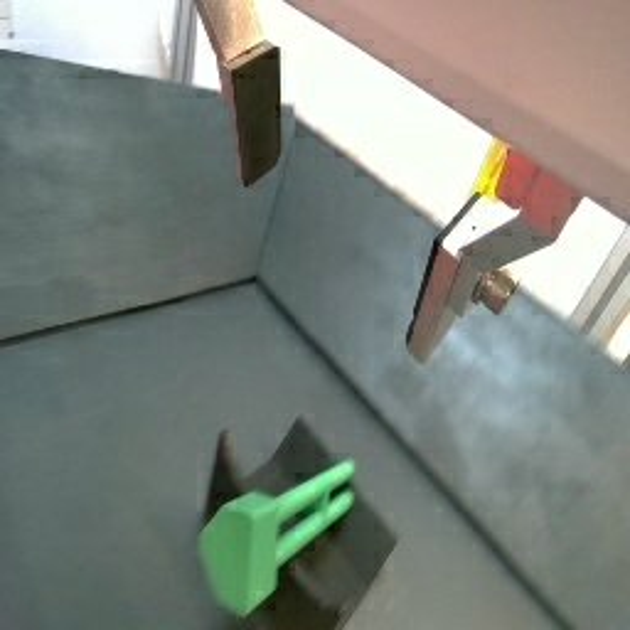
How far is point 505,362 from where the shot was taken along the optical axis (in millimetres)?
440

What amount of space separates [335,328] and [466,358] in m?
0.16

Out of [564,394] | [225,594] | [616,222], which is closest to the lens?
[225,594]

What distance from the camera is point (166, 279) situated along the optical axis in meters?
0.46

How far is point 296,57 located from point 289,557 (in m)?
0.68

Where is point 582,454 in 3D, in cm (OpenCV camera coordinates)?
(28.3, 10.6, 39.3)

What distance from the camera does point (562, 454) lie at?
15.64 inches

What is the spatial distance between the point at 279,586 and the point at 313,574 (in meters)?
0.06

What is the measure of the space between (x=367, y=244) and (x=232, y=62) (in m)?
0.42

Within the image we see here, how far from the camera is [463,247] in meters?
0.11

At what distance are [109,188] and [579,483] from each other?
548 mm

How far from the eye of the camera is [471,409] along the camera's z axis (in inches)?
17.02

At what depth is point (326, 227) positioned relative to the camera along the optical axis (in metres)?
0.56

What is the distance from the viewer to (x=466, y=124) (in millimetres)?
556

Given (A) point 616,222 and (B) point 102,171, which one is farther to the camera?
(A) point 616,222

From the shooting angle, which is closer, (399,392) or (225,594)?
(225,594)

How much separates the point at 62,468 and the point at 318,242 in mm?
370

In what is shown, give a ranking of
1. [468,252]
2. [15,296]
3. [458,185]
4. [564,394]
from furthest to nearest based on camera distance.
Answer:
1. [458,185]
2. [564,394]
3. [15,296]
4. [468,252]

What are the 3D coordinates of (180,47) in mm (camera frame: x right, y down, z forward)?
(-303, -484, 914)

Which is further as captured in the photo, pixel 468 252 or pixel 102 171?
pixel 102 171

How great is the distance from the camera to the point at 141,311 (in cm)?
44.8

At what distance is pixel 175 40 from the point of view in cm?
91.4

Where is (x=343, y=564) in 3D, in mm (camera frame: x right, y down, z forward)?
(29, 154, 318)
